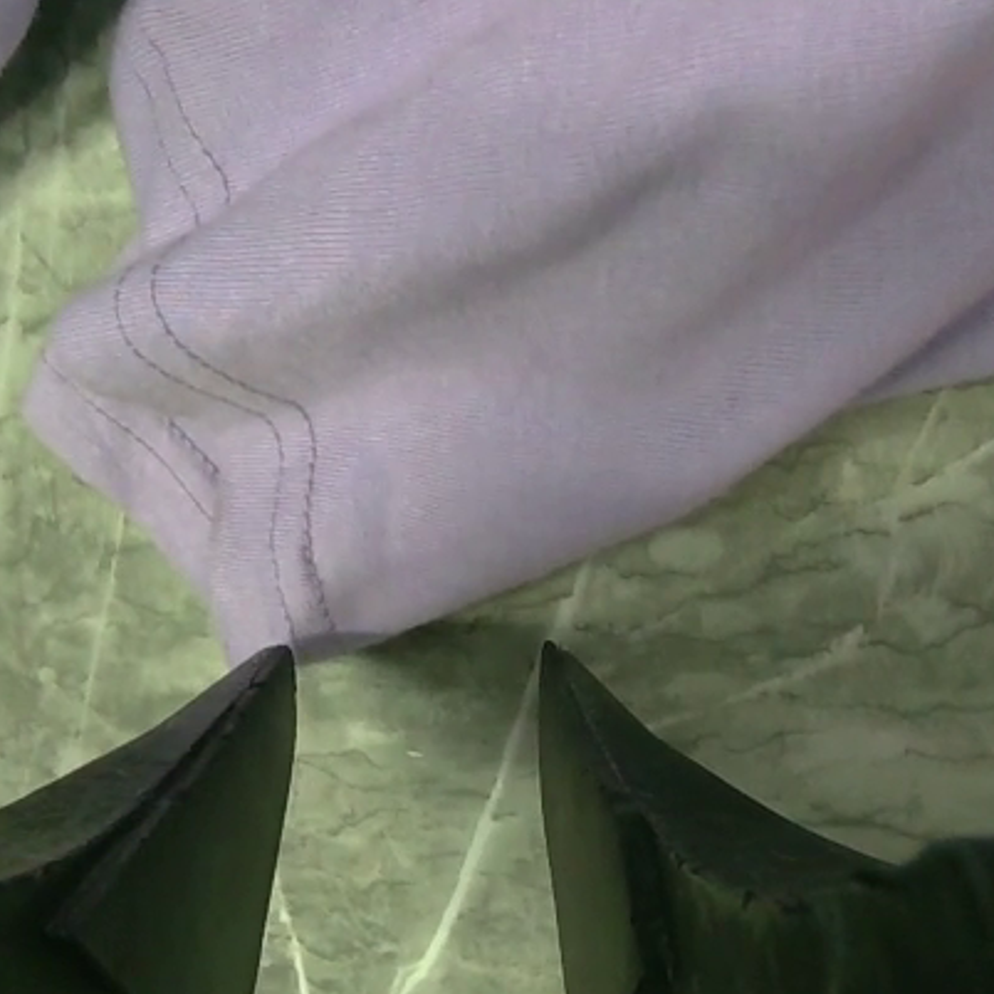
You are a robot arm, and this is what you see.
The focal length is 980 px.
Tell me the sideways distance I'd have to cover to line up with the stitched sleeve hem seen at (218, 500).
Left by 3.1 centimetres
Please estimate how far the stitched sleeve hem seen at (218, 500) lies ahead of the gripper tips along its pointing axis.
2.3 centimetres
